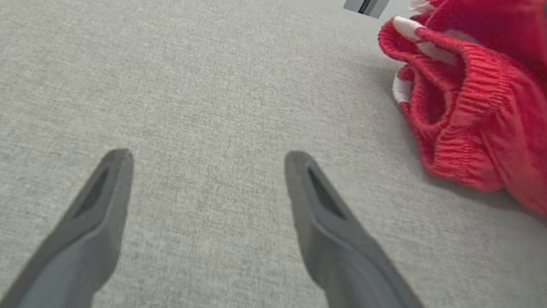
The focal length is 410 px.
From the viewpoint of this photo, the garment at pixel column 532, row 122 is 20.6 centimeters away.
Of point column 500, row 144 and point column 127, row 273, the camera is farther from point column 500, row 144.
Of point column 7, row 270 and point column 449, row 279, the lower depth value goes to point column 7, row 270.
